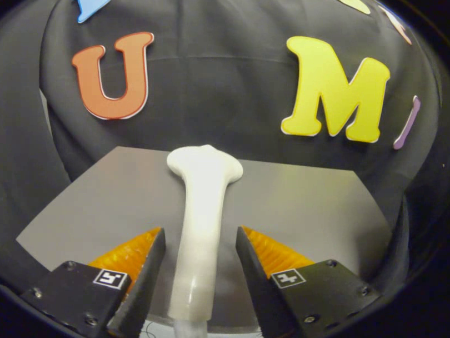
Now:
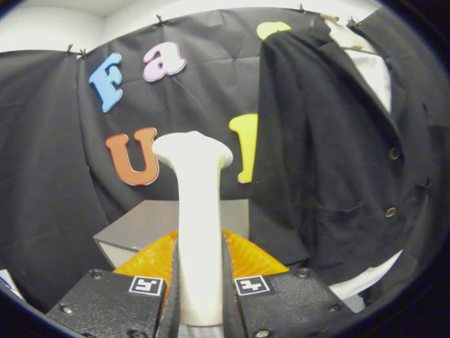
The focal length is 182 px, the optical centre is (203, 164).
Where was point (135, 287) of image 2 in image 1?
on the gripper
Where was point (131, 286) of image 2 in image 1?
on the gripper
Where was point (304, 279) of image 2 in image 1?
on the gripper
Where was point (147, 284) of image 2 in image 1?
on the gripper
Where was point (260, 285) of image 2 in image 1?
on the gripper
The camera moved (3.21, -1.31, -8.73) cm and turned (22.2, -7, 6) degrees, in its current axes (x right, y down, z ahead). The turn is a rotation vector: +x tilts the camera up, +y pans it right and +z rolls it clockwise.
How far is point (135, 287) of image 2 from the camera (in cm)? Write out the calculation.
Same point in image 1: it moves with the camera, so can't triangulate
Depth: about 5.4 cm
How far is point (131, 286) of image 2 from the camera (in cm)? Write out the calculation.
Same point in image 1: it moves with the camera, so can't triangulate
Depth: about 5.4 cm
